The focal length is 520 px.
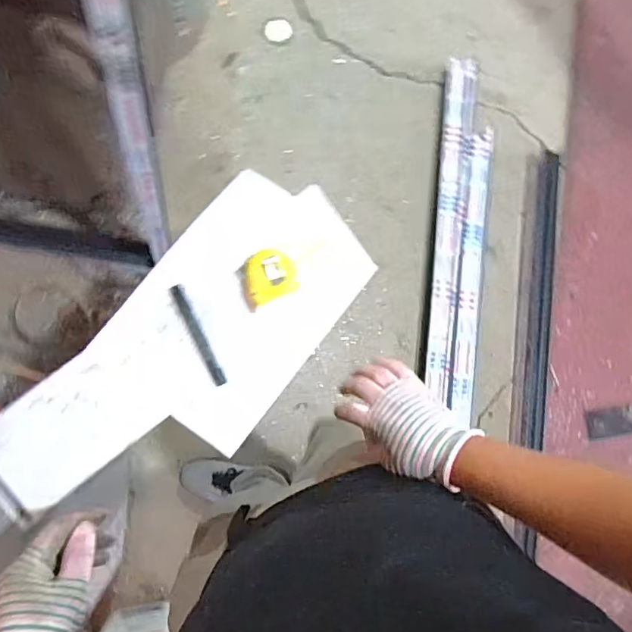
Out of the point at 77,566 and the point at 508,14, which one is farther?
the point at 508,14

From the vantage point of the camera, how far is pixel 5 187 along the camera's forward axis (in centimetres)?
129.4

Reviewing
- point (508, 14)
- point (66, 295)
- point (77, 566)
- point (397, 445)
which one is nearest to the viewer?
point (77, 566)

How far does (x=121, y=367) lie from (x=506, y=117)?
1456 mm

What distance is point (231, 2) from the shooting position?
1502mm

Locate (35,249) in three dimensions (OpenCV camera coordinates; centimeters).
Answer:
(-73.7, -16.6, 137.0)

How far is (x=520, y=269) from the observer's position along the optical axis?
59.91 inches

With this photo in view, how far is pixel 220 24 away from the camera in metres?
1.487

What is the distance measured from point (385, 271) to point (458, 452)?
3.475 ft

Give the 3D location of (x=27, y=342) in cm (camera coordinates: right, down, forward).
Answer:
(-71.3, 7.1, 126.3)

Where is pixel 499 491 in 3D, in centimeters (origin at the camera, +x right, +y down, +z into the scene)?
(16.5, 16.0, 45.3)

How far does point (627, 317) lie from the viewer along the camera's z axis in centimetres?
156.7

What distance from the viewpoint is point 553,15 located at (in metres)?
1.735

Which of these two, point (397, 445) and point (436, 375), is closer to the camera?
point (397, 445)

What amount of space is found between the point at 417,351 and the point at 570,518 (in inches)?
42.62

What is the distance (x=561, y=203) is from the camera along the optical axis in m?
1.594

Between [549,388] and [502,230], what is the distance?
0.489 meters

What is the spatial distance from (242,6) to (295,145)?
0.407 m

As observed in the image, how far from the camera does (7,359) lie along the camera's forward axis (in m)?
1.234

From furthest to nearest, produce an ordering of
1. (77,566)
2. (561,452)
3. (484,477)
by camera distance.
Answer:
(561,452)
(484,477)
(77,566)

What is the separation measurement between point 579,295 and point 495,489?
1.284m

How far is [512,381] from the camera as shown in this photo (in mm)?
1471

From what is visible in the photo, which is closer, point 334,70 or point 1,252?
point 1,252
